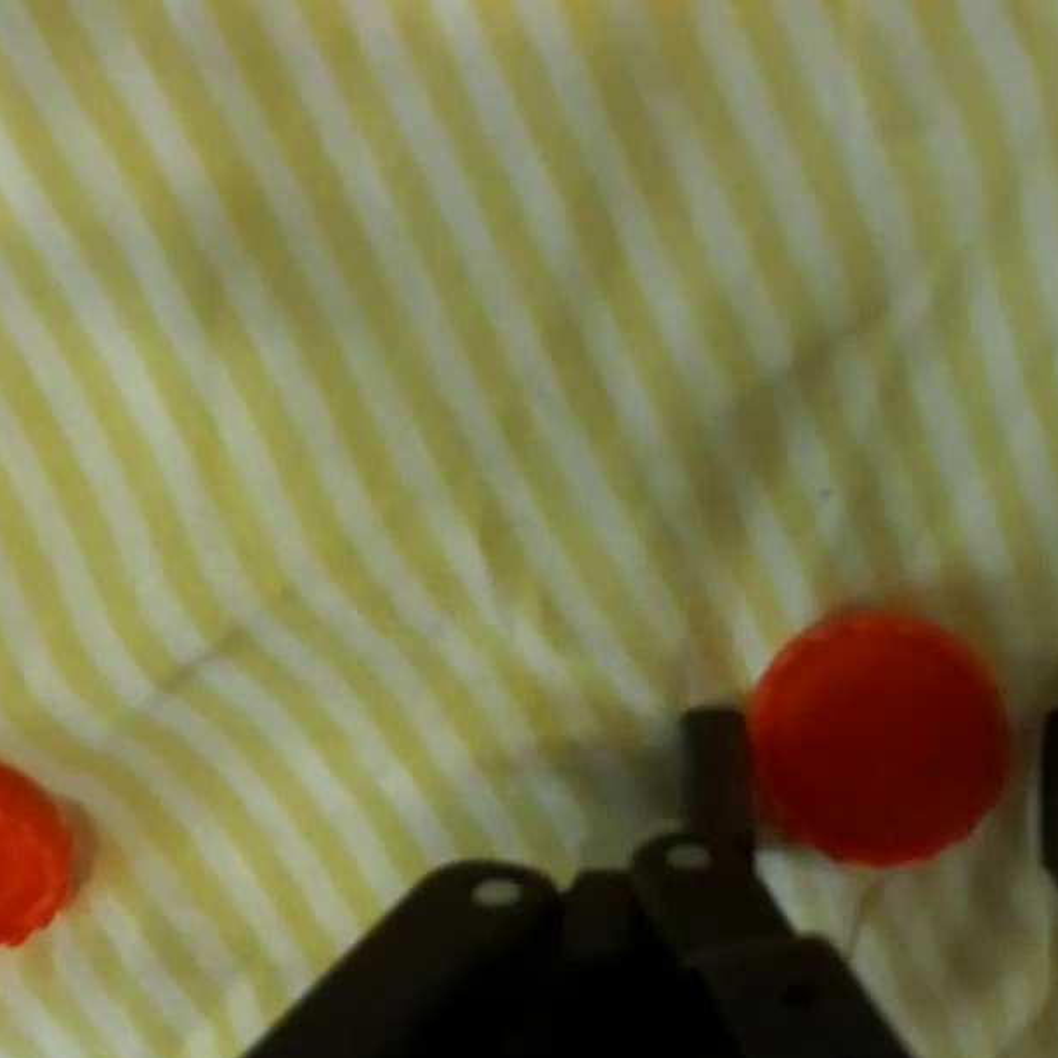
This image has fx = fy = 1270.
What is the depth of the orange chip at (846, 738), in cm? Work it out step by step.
Actual size ~ 3.2 cm
Edges: (748, 738), (1017, 738)
Size in pixels = 1017 - 748 = 269 px
Distance = focal length * actual size / size in pixels = 1270 * 3.2 / 269 = 15.1 cm
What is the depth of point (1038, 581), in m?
0.15
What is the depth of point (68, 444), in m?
0.14
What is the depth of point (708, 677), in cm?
15.0
